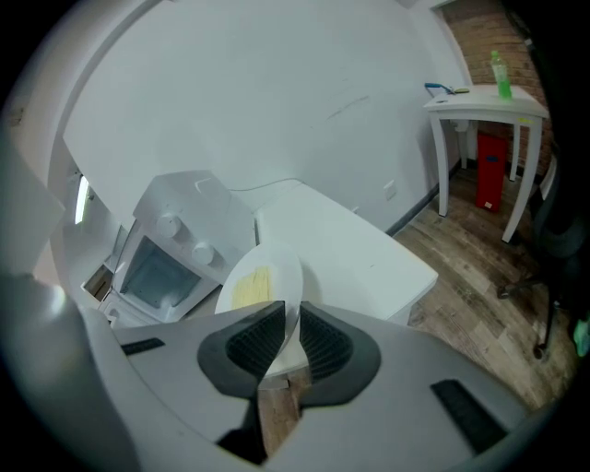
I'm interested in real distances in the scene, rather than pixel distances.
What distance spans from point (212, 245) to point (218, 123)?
0.523m

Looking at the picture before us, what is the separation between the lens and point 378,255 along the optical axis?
15.8cm

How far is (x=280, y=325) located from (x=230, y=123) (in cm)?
66.5

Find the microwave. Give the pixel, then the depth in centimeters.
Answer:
[176, 241], 20.8 centimeters

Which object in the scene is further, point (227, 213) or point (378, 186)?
point (378, 186)

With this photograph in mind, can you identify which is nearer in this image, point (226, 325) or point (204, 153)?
point (226, 325)

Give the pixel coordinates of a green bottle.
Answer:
(499,73)

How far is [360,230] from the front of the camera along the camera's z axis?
201 millimetres

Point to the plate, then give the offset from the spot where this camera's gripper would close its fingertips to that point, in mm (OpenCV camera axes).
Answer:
[267,268], offset (-22, -15, 48)

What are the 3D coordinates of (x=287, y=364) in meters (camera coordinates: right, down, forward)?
(-0.007, 0.151, 0.127)

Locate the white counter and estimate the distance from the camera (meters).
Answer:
[341,248], 0.203 meters

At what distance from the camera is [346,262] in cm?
18.2

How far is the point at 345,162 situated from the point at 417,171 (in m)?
0.615

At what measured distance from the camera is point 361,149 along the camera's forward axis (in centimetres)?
59.9

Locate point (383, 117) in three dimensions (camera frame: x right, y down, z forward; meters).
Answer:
(0.477, -0.623, 0.527)

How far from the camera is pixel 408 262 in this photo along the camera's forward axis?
0.128 metres

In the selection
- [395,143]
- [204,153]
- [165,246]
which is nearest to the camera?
[165,246]

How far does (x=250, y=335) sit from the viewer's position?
6.5 centimetres

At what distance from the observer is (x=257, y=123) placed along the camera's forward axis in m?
0.464

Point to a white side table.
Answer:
[479,102]

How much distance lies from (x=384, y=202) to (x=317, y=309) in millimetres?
930

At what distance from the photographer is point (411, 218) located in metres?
0.915
